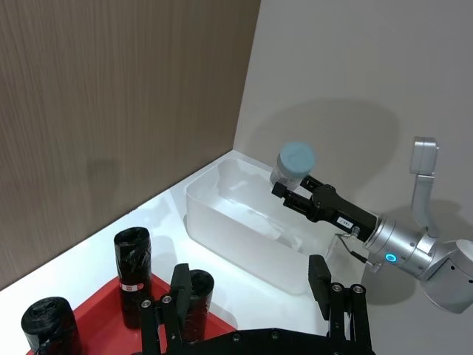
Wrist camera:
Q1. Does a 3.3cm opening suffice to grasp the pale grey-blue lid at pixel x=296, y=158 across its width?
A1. No.

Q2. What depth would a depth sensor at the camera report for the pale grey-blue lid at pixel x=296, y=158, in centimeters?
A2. Approx. 40.1cm.

